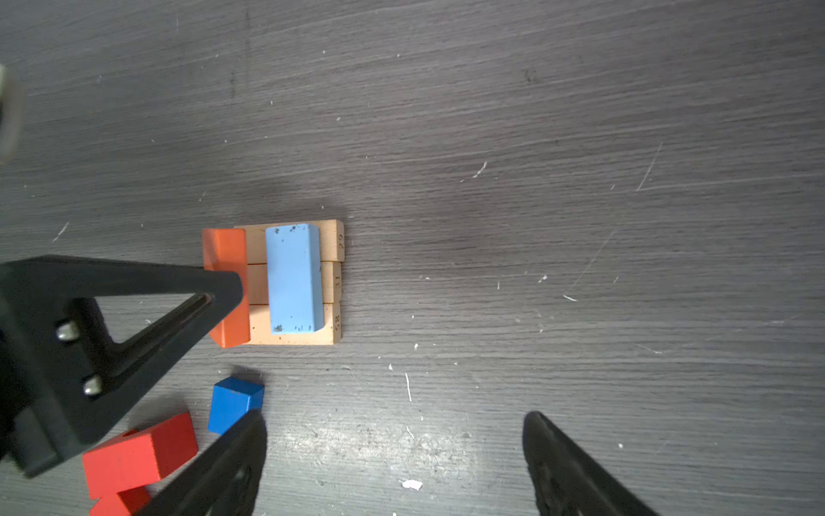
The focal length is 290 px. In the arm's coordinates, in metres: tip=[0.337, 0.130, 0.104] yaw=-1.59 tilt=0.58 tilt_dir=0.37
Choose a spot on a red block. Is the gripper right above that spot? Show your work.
Red block: at (135, 459)
Spot straight below the gripper: (430, 352)
Gap right in the picture ≈ -0.192 m
Gap up in the picture ≈ -0.068 m
Picture right, in the arm's axes = (cos(yaw), sin(yaw)) = (cos(-1.59), sin(-1.59)) = (-0.019, -1.000)
Picture up, in the arm's axes = (-sin(yaw), cos(yaw)) = (1.000, -0.019)
Move = gap right × picture right + gap up × picture up = -0.192 × (-0.019, -1.000) + (-0.068) × (1.000, -0.019) = (-0.064, 0.193) m
Goal = tip + move = (0.337, 0.130) + (-0.064, 0.193) = (0.273, 0.323) m
Distance to move = √((-0.064)² + 0.193²) = 0.203 m
Lined up (within 0.02 m)? 0.203 ≥ 0.02, so no
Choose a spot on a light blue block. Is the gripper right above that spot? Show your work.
Light blue block: at (293, 242)
Spot straight below the gripper: (430, 352)
Gap right in the picture ≈ -0.077 m
Gap up in the picture ≈ 0.064 m
Picture right, in the arm's axes = (cos(yaw), sin(yaw)) = (cos(-1.59), sin(-1.59)) = (-0.019, -1.000)
Picture up, in the arm's axes = (-sin(yaw), cos(yaw)) = (1.000, -0.019)
Move = gap right × picture right + gap up × picture up = -0.077 × (-0.019, -1.000) + 0.064 × (1.000, -0.019) = (0.065, 0.076) m
Goal = tip + move = (0.337, 0.130) + (0.065, 0.076) = (0.402, 0.206) m
Distance to move = √(0.065² + 0.076²) = 0.100 m
Lined up (within 0.02 m)? 0.100 ≥ 0.02, so no
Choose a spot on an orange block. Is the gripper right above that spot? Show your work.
Orange block: at (224, 242)
Spot straight below the gripper: (430, 352)
Gap right in the picture ≈ -0.103 m
Gap up in the picture ≈ 0.062 m
Picture right, in the arm's axes = (cos(yaw), sin(yaw)) = (cos(-1.59), sin(-1.59)) = (-0.019, -1.000)
Picture up, in the arm's axes = (-sin(yaw), cos(yaw)) = (1.000, -0.019)
Move = gap right × picture right + gap up × picture up = -0.103 × (-0.019, -1.000) + 0.062 × (1.000, -0.019) = (0.064, 0.102) m
Goal = tip + move = (0.337, 0.130) + (0.064, 0.102) = (0.401, 0.232) m
Distance to move = √(0.064² + 0.102²) = 0.120 m
Lined up (within 0.02 m)? 0.120 ≥ 0.02, so no
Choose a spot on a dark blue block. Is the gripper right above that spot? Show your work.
Dark blue block: at (236, 394)
Spot straight below the gripper: (430, 352)
Gap right in the picture ≈ -0.129 m
Gap up in the picture ≈ -0.028 m
Picture right, in the arm's axes = (cos(yaw), sin(yaw)) = (cos(-1.59), sin(-1.59)) = (-0.019, -1.000)
Picture up, in the arm's axes = (-sin(yaw), cos(yaw)) = (1.000, -0.019)
Move = gap right × picture right + gap up × picture up = -0.129 × (-0.019, -1.000) + (-0.028) × (1.000, -0.019) = (-0.026, 0.130) m
Goal = tip + move = (0.337, 0.130) + (-0.026, 0.130) = (0.311, 0.260) m
Distance to move = √((-0.026)² + 0.130²) = 0.133 m
Lined up (within 0.02 m)? 0.133 ≥ 0.02, so no
